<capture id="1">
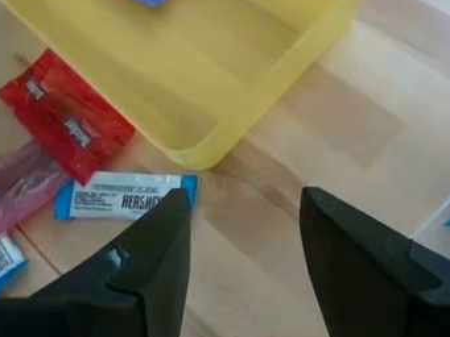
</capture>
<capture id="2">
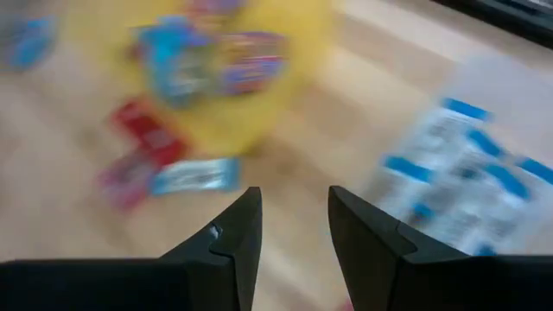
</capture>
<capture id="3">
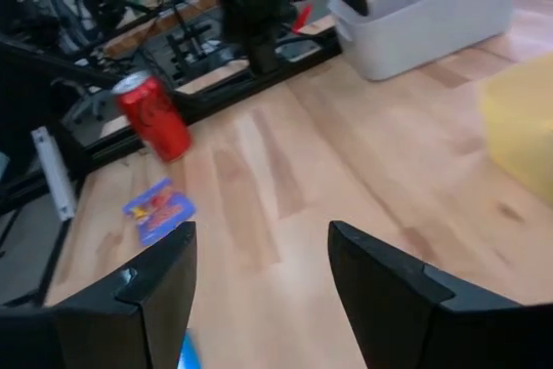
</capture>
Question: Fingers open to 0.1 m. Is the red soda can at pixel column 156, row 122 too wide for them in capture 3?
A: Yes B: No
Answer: B

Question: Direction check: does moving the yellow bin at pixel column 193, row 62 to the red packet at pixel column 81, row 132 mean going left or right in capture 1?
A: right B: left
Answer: B

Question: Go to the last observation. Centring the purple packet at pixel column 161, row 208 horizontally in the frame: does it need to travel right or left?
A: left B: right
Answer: B

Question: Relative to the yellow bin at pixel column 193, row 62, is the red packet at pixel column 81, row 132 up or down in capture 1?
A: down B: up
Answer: A

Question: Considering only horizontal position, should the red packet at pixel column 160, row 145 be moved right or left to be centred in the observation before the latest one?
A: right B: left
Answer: A

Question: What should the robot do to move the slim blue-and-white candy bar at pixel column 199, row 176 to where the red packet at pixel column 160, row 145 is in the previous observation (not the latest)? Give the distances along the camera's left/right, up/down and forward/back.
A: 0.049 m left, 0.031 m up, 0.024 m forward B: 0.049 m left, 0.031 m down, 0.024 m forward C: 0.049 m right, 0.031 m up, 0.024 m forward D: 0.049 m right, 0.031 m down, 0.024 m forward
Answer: A

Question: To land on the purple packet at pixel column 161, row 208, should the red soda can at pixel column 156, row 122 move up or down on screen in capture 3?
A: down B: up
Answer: A

